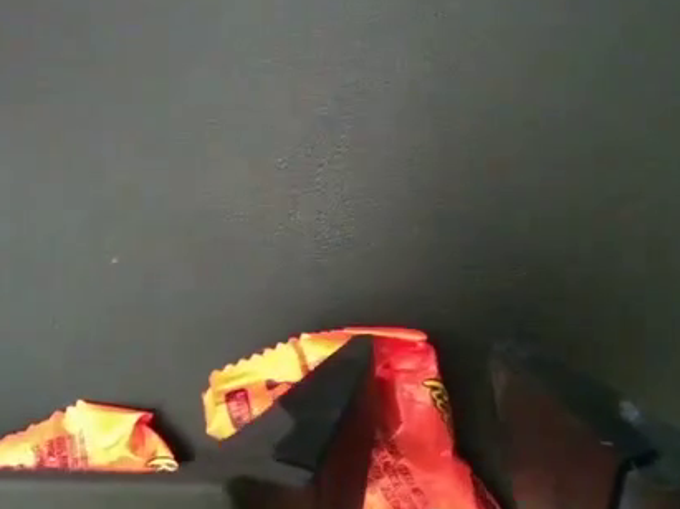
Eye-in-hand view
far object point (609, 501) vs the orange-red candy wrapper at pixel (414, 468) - The orange-red candy wrapper at pixel (414, 468).
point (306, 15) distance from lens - 113 millimeters.
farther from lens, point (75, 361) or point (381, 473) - Point (75, 361).
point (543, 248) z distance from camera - 108 millimeters.
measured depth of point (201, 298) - 121 millimeters.
